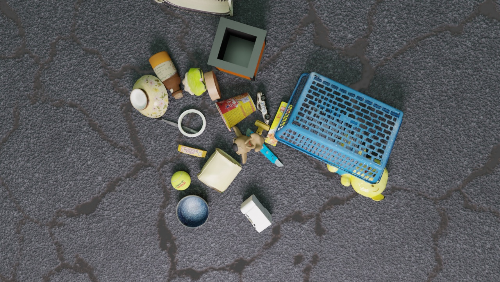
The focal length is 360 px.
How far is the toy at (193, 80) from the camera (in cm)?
117.9
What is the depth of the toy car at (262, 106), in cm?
119.3
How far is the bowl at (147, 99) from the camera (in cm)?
117.7
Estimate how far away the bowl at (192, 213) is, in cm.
123.2
